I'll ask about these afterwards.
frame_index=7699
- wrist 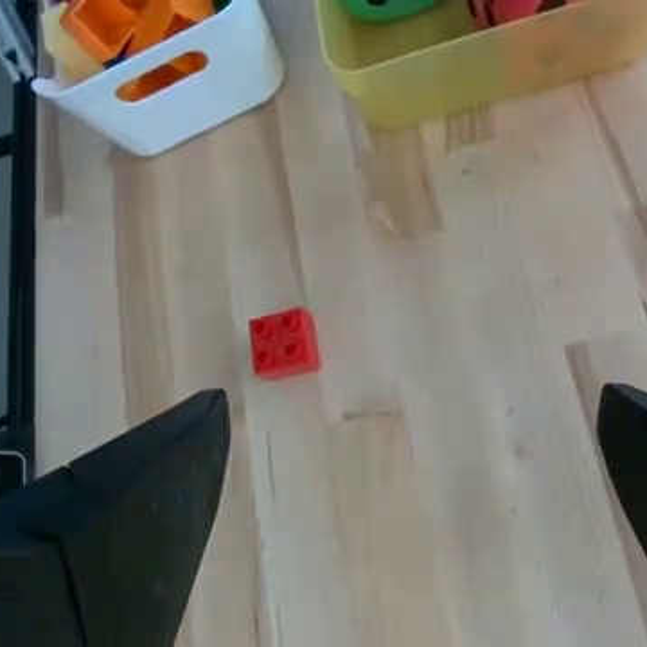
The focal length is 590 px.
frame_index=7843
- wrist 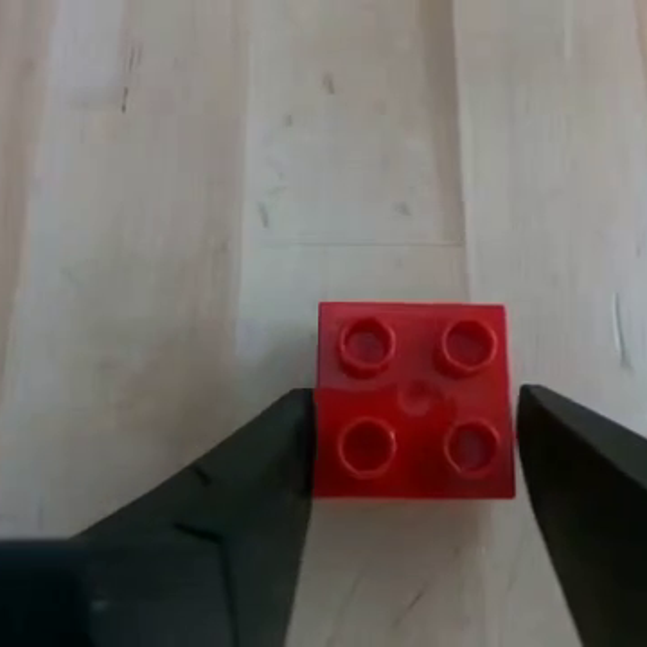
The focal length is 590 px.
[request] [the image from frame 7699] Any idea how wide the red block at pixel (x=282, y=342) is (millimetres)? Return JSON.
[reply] {"estimate_mm": 36}
